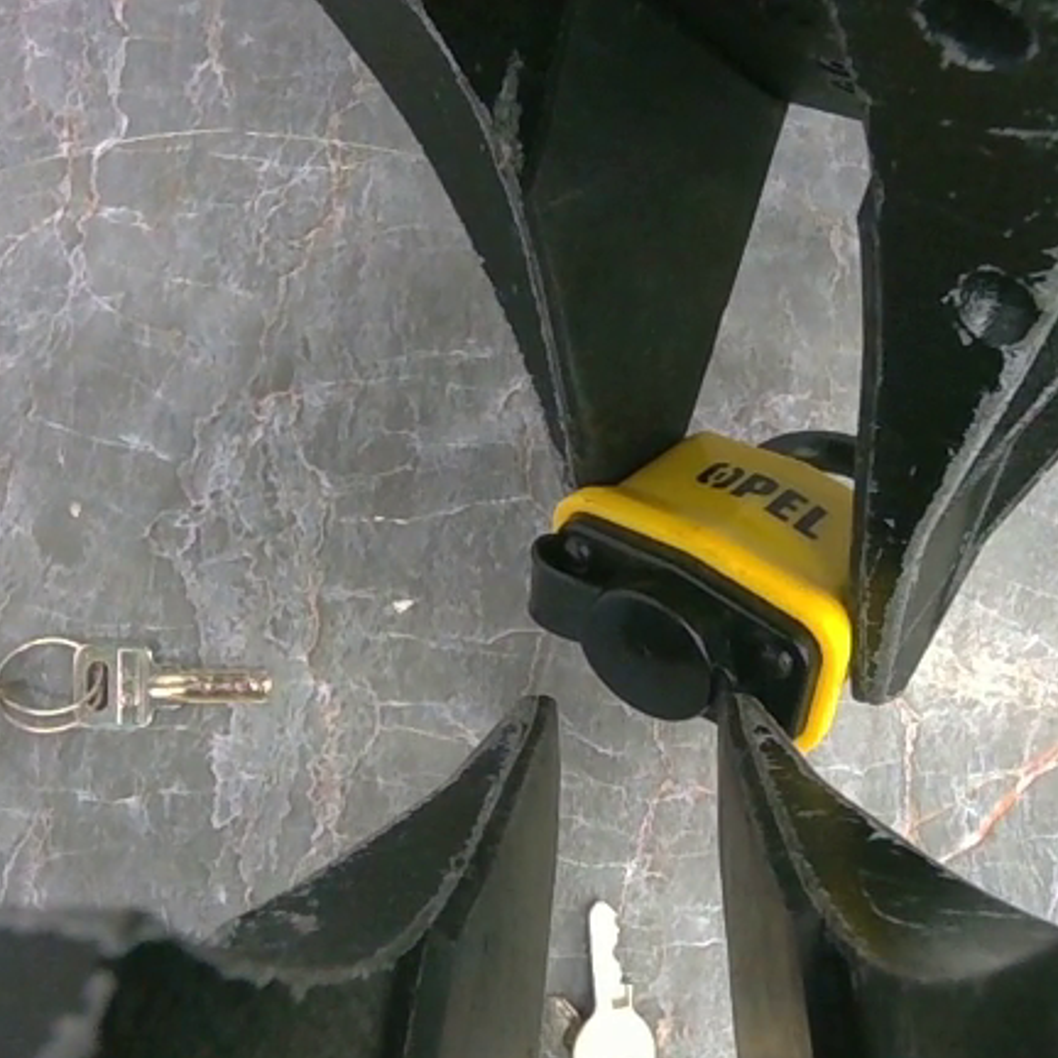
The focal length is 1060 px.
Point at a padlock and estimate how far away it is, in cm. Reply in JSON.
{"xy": [694, 554], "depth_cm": 14.8}
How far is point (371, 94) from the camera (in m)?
0.251
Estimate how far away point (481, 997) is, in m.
0.075
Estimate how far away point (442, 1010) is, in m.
0.062
